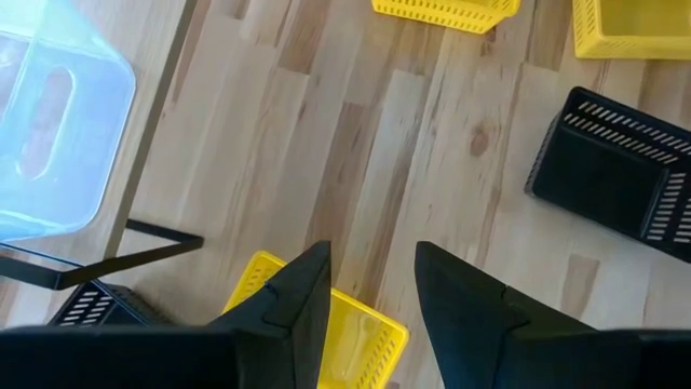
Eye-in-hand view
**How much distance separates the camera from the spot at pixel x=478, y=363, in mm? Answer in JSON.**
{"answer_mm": 68}

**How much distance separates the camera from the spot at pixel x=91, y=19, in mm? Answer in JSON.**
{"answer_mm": 244}

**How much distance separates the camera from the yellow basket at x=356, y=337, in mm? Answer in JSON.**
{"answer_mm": 359}

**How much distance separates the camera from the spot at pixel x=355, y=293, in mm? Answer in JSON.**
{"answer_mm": 365}

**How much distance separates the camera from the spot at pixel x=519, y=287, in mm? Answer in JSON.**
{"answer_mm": 362}

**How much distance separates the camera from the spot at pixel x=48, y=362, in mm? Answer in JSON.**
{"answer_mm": 34}

